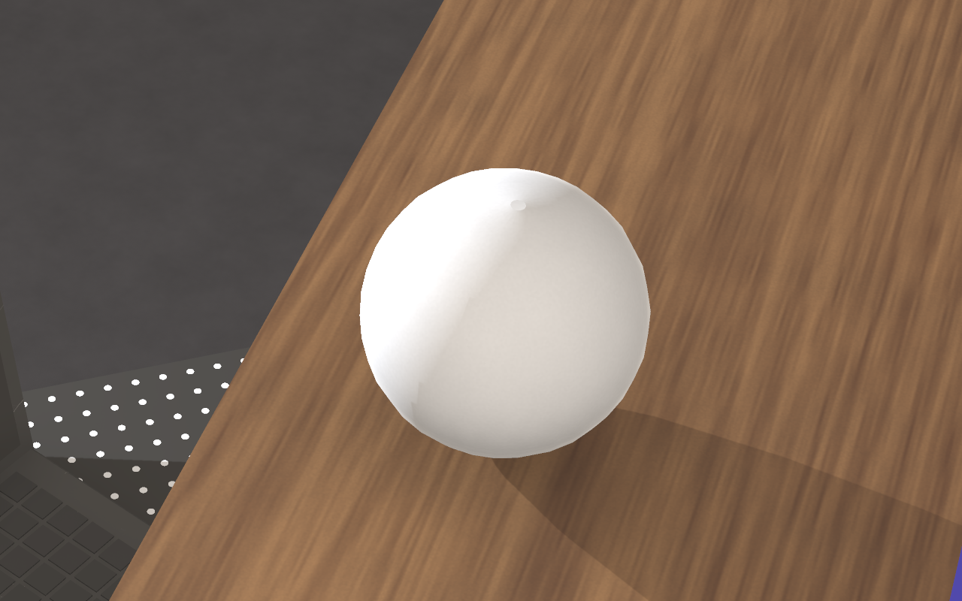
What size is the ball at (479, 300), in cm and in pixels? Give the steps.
Real size ≈ 6.5 cm
Opposite edges: (375, 248), (634, 377)
Apparent size = √((634 - 375)² + (377 - 248)²) = 289 px
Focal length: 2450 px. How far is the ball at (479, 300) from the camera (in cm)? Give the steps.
Depth = focal length × real size / apparent size = 2450 × 6.5 / 289 = 55.1 cm
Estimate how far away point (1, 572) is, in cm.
131.7
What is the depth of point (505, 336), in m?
0.53
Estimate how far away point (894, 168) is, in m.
0.67
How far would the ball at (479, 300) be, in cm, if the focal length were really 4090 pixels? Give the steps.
Depth = focal length × real size / apparent size = 4090 × 6.5 / 289 = 92.0 cm
